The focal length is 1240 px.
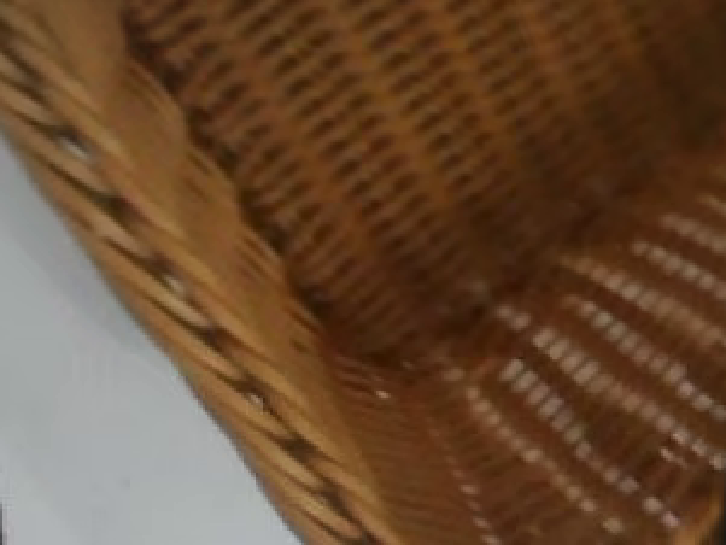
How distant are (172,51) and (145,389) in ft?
0.256

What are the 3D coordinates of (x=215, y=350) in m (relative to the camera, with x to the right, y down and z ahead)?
(-0.024, 0.013, 0.202)

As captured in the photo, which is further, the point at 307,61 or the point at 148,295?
the point at 307,61

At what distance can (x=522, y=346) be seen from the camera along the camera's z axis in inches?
11.83

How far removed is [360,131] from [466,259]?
0.042 meters

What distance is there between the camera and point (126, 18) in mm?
261

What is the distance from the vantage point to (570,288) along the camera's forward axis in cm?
31.0

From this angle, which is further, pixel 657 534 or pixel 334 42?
pixel 334 42

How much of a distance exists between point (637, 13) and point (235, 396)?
163 millimetres

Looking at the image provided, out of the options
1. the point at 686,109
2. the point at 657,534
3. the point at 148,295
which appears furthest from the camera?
the point at 686,109

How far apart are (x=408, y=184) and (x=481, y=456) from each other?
0.066m

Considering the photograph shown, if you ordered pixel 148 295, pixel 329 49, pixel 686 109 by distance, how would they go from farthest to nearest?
pixel 686 109, pixel 329 49, pixel 148 295

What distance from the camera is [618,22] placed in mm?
308

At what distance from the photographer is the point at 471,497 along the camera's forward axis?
0.267 meters

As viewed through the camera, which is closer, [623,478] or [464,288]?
[623,478]

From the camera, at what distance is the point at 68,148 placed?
18.5cm

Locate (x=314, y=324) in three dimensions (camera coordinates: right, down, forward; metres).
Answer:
(-0.011, 0.012, 0.287)

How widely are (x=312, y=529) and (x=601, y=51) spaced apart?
0.152 metres

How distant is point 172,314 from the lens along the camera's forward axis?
0.643ft

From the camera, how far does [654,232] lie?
0.314 meters

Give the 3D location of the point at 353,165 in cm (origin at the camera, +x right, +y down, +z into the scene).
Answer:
(-0.2, -2.5, 28.7)

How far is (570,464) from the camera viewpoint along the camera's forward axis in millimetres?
269

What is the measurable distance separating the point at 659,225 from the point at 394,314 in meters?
0.073
